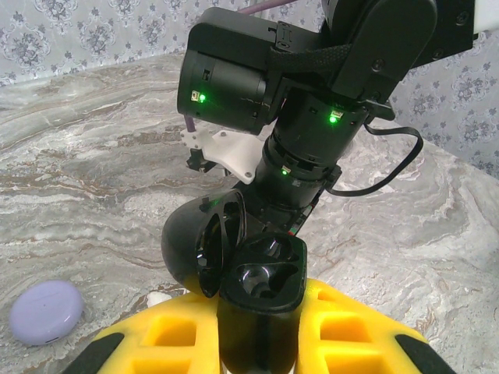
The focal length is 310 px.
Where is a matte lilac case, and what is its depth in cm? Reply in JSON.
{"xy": [44, 311], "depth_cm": 23.5}
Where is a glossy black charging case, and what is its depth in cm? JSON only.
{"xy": [262, 276], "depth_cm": 7.8}
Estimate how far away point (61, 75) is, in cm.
50.4
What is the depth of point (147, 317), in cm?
6.5
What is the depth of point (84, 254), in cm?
29.6
